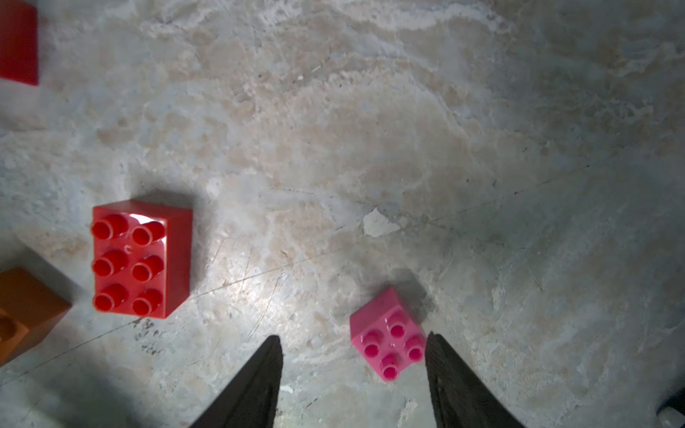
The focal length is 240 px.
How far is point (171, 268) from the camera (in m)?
0.11
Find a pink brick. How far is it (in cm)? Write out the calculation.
Location: (386, 335)
Endpoints: (361, 354), (413, 318)
Size in the image = √((413 − 361)² + (354 − 318)²) = 63 px
True size ≈ 3.1 cm
Distance from the camera = focal length × true size ÷ size in the image = 240 × 3.1 ÷ 63 = 11.8 cm
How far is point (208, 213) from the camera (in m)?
0.13
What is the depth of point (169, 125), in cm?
11.7
